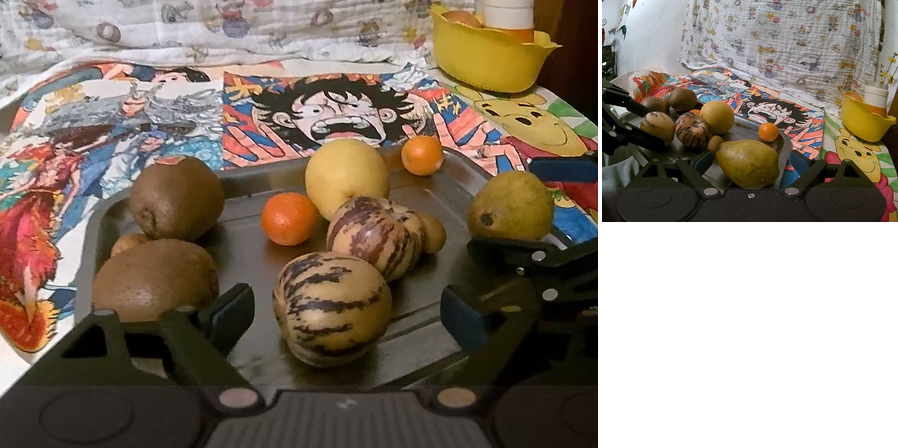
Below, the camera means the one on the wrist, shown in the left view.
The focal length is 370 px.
| the striped melon at 332,310 aperture needed | 0.05 m |
| estimated depth of the striped melon at 332,310 | 0.14 m |
